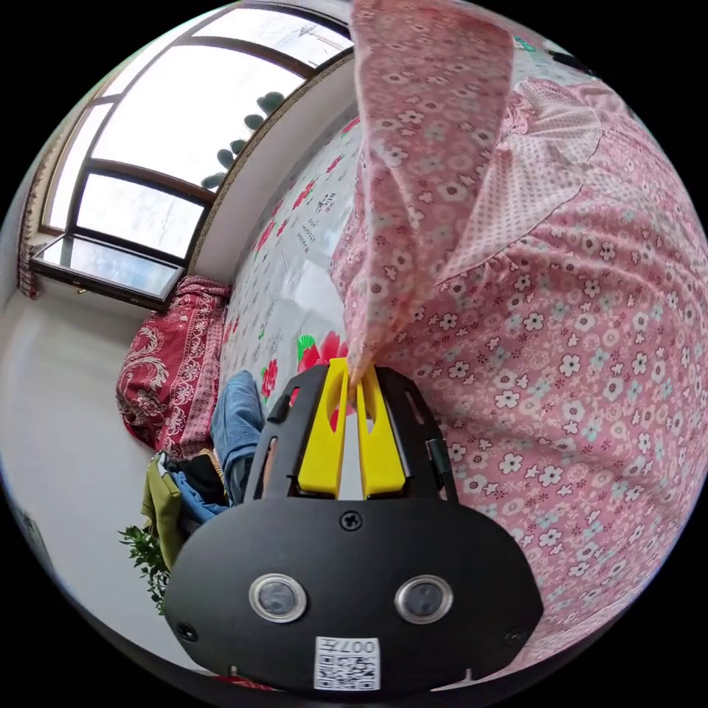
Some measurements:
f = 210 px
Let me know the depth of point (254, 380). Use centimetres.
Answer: 44.1 cm
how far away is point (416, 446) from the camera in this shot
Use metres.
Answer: 0.073 m
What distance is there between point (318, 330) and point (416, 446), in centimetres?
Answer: 23.5 cm
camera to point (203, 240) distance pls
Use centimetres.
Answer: 99.7 cm
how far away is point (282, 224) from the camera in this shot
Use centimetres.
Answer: 67.4 cm
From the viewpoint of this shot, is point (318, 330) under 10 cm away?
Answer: nope
